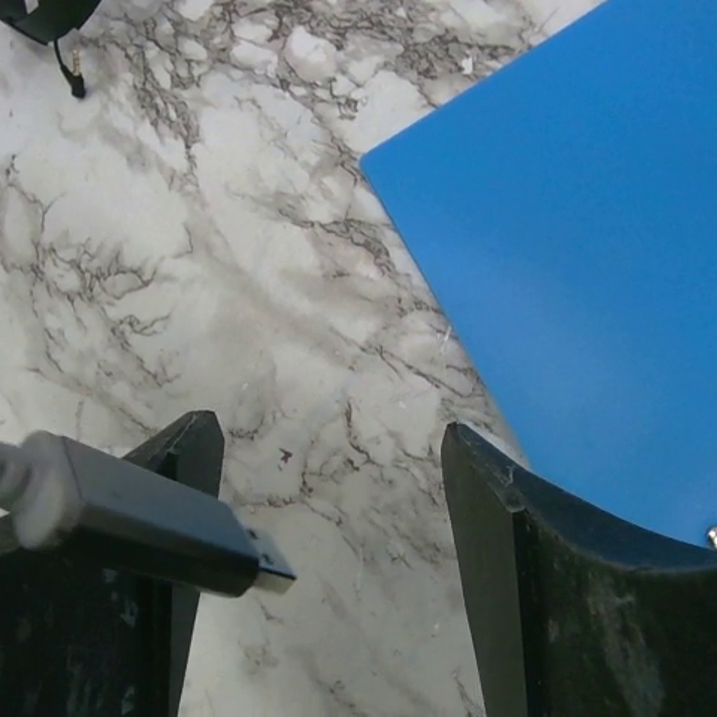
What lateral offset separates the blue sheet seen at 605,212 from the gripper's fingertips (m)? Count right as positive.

0.104

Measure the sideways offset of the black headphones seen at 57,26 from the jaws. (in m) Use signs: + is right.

-0.162

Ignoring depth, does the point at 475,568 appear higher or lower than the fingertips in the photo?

Lower

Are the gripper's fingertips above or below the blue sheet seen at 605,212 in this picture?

Below

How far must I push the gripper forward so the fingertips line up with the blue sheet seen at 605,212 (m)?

0.106

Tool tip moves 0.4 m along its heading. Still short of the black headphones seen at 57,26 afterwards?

No

